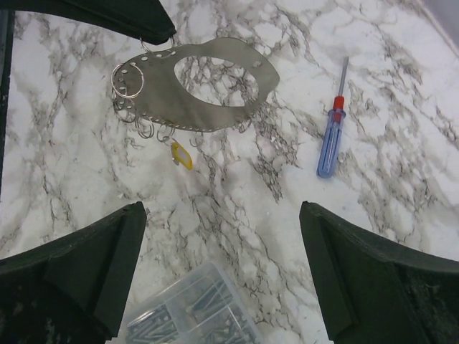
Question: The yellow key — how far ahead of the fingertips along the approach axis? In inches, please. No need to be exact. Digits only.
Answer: 8

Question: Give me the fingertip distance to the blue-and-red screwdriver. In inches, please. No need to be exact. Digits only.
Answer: 10

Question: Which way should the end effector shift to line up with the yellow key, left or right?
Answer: left

